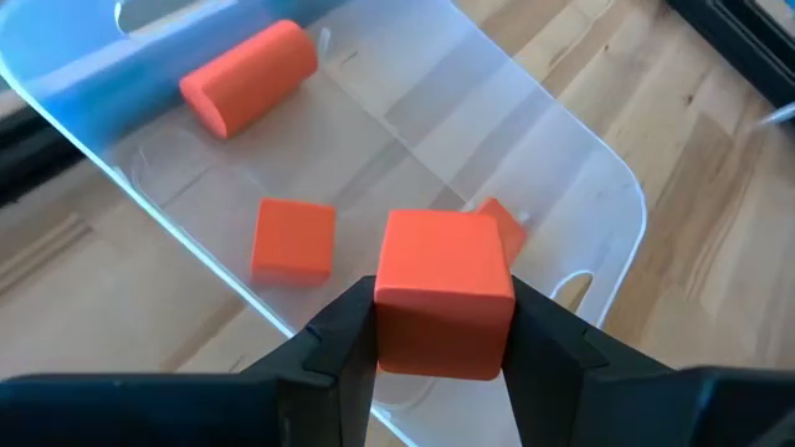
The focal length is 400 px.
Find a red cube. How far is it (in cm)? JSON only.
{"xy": [444, 292], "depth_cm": 8.6}
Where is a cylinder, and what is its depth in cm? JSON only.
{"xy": [249, 76], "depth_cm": 18.2}
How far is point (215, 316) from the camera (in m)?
0.173
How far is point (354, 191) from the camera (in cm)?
21.1
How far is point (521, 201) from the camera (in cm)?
24.4
